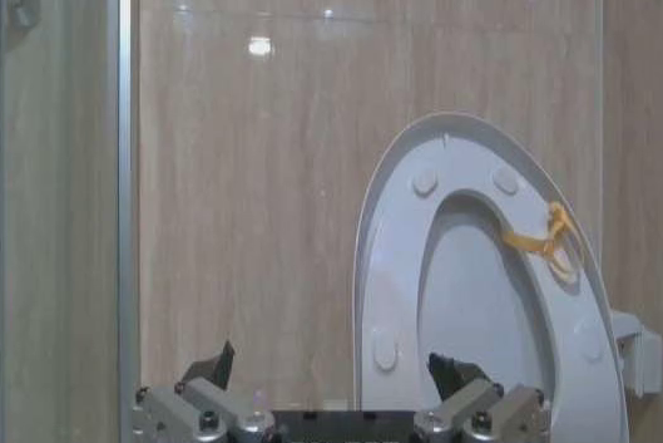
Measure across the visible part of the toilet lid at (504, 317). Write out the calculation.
True size ≈ 35.8 cm
Endpoints: (354, 317), (608, 317)
Size in the image = 608 - 354 = 254 px
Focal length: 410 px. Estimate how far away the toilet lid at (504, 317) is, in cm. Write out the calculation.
Distance = focal length × true size / size in the image = 410 × 35.8 / 254 = 57.8 cm
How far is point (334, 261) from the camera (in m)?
0.87
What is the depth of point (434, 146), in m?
0.65
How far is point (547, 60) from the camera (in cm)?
91.7
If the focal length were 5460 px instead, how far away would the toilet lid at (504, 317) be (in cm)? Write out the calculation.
Distance = focal length × true size / size in the image = 5460 × 35.8 / 254 = 769.6 cm
